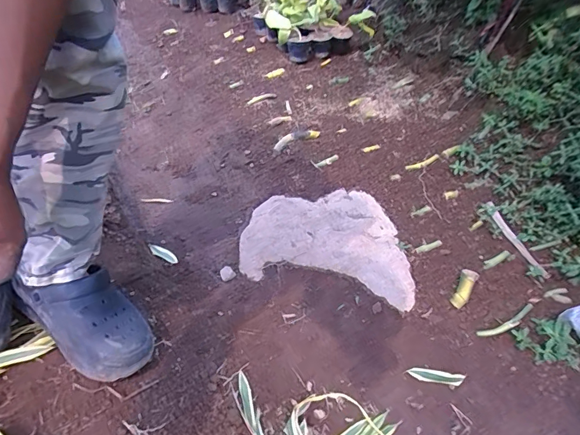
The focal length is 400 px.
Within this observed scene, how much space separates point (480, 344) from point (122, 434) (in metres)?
0.673

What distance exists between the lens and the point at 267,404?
0.657 meters

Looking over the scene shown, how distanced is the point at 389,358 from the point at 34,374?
0.604 m

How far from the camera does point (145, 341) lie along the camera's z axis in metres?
0.605

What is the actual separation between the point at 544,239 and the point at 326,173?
0.590 meters

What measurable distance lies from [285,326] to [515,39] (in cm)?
112.8

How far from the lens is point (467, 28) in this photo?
4.308ft

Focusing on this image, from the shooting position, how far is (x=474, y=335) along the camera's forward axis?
82.4 cm

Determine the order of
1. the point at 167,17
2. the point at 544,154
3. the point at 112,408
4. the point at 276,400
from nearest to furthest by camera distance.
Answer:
the point at 112,408 → the point at 276,400 → the point at 544,154 → the point at 167,17

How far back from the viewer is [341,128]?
128.1 centimetres

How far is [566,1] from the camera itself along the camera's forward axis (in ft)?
3.786

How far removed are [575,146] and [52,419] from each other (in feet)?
4.164

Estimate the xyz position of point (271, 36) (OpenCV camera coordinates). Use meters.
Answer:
(-0.080, -0.782, 1.720)

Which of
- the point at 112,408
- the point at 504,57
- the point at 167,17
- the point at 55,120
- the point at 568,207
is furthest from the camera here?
the point at 167,17

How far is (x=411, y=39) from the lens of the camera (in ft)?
4.994

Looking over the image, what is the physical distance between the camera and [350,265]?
0.910 metres

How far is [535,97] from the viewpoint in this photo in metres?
1.149

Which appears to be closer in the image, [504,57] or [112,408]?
[112,408]

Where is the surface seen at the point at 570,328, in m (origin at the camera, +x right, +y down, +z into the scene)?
(0.570, 0.227, 0.813)

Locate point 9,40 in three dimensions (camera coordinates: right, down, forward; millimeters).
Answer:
(-238, -150, 339)

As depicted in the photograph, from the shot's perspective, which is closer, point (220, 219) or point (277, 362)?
point (277, 362)

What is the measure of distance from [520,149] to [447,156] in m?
0.210

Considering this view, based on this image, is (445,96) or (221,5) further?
(221,5)
